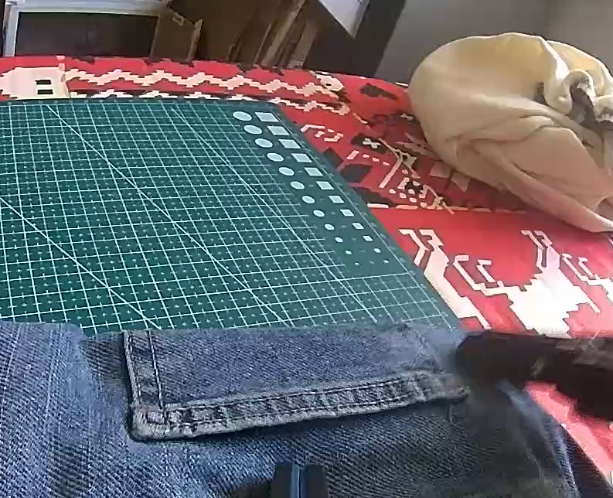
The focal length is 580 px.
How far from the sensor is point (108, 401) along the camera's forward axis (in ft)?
0.516

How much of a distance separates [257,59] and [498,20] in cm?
72.3

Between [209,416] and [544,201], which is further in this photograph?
[544,201]

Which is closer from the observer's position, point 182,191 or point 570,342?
point 570,342

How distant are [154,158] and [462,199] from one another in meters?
0.217

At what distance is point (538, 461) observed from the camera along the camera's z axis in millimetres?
185

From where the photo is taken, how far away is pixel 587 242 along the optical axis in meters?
0.433

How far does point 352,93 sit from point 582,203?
222mm

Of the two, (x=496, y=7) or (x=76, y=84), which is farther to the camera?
(x=496, y=7)

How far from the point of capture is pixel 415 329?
229mm

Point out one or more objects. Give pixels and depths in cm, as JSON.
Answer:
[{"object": "folded jeans", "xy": [219, 429], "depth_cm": 15.6}]

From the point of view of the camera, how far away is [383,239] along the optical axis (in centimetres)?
32.2

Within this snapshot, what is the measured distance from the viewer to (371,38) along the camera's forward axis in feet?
4.830

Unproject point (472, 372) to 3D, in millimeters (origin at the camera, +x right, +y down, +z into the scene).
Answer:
(65, 47, 214)

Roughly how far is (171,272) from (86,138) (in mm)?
124

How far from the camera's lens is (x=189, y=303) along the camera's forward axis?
0.235 metres

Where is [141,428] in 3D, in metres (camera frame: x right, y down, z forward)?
(-0.046, 0.048, 0.148)

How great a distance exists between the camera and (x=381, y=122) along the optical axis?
47.8 cm
